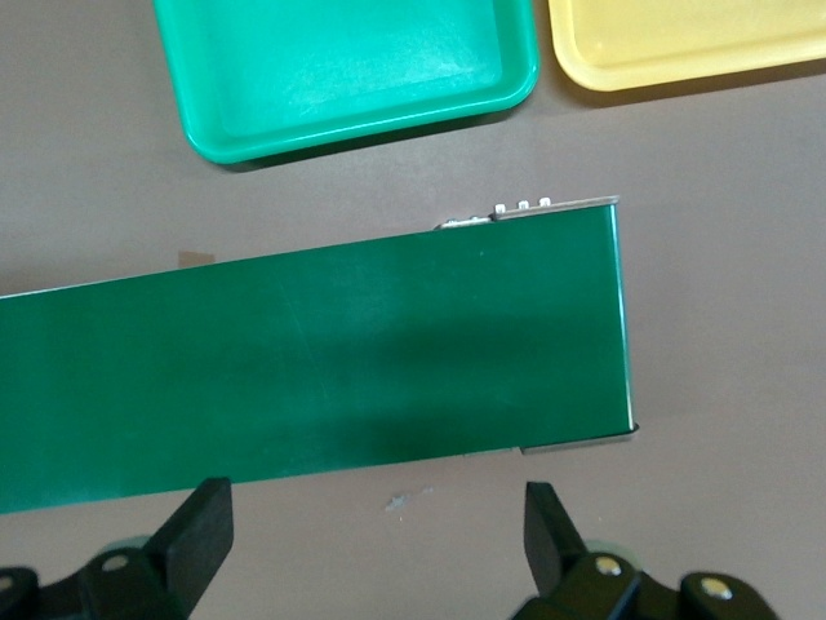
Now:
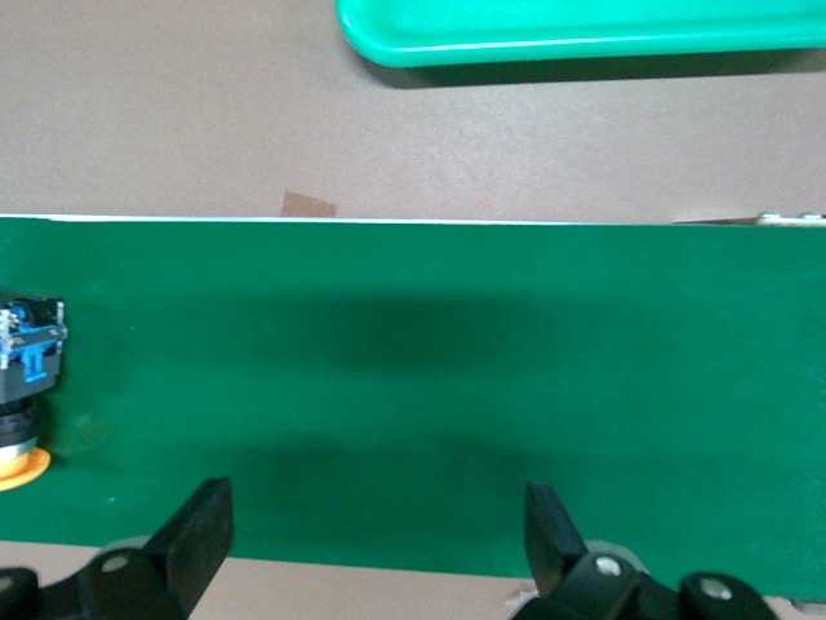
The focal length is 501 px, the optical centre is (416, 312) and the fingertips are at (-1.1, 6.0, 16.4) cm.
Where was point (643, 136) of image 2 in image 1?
[402, 177]
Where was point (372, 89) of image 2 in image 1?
[223, 176]
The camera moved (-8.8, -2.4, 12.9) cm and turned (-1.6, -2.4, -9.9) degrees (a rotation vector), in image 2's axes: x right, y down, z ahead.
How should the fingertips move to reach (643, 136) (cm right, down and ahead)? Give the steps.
Same point in image 1: (402, 177)
Lens distortion: small
Without the rotation = (402, 177) rotated by (1.6, 2.4, 9.9) degrees = (448, 163)
Disparity in x = 448 - 643 = -195 px
Pixels from centre = 448 - 416 = 32 px
Depth = (focal length * move right - pixels from centre * move ahead) / disparity = (501 * (-8.8) - 32 * 12.9) / (-195) = (-4408.8 - 412.8) / (-195) = -4821.6 / (-195) = 24.7 cm
Right of the camera ≈ 11.3 cm
Down from the camera ≈ -8.8 cm
From the fingertips = (right, down, depth) - fingertips = (11.3, -8.8, 24.7) - (-1.1, 6.0, 16.4) = (12.4, -14.8, 8.3) cm
If I closed now, would that point be between the fingertips? no
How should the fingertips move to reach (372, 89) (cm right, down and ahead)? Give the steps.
Same point in image 1: (223, 176)
Lens distortion: small
Without the rotation = (223, 176) rotated by (1.6, 2.4, 9.9) degrees = (272, 134)
Disparity in x = 272 - 372 = -100 px
Pixels from centre = 272 - 416 = -144 px
Depth = (focal length * move right - pixels from centre * move ahead) / disparity = (501 * (-8.8) - (-144) * 12.9) / (-100) = (-4408.8 - (-1857.6)) / (-100) = -2551.2 / (-100) = 25.5 cm
Right of the camera = (x - centre x) * depth / focal length = (372 - 416) * 25.5 / 501 = -2.2 cm
Down from the camera = (y - centre y) * depth / focal length = (89 - 312) * 25.5 / 501 = -11.4 cm
From the fingertips = (right, down, depth) - fingertips = (-2.2, -11.4, 25.5) - (-1.1, 6.0, 16.4) = (-1.1, -17.4, 9.1) cm
If I closed now, would that point be between the fingertips? no
